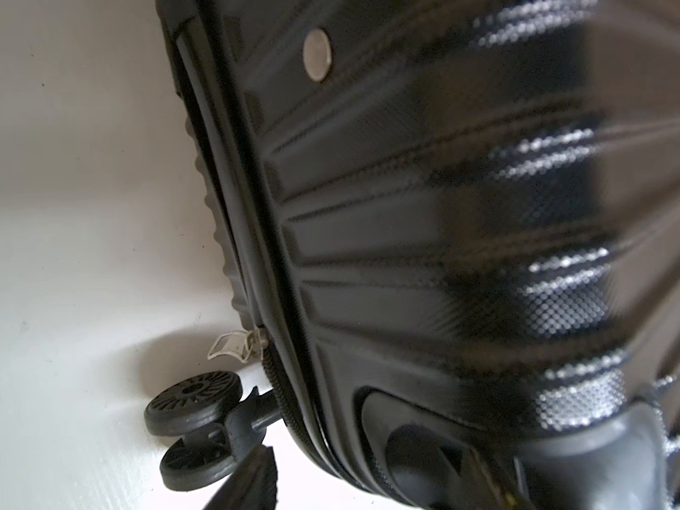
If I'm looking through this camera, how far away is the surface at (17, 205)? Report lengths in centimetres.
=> ~19.1 cm.
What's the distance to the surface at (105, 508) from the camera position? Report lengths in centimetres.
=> ~20.5 cm.
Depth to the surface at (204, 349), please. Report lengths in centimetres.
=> ~23.2 cm.
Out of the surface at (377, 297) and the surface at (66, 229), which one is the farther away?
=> The surface at (66, 229).
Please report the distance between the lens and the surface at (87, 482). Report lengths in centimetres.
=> ~20.1 cm.
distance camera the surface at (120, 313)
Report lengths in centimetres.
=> ~21.0 cm.
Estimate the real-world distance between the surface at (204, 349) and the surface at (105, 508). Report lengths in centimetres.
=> ~9.4 cm.
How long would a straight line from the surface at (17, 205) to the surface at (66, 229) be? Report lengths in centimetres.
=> ~2.1 cm.
